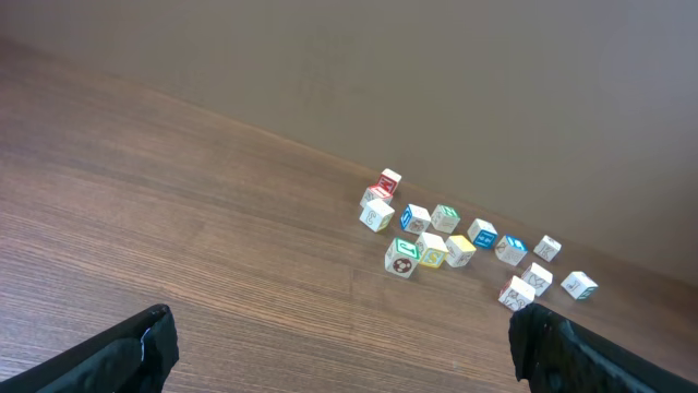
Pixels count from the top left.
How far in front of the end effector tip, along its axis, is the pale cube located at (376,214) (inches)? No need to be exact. 13 inches
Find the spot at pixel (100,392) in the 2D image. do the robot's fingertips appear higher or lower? higher
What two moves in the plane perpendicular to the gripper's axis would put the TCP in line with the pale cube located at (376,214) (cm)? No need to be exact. right: 4 centimeters, down: 15 centimeters
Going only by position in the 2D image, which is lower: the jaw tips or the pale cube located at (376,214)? the jaw tips
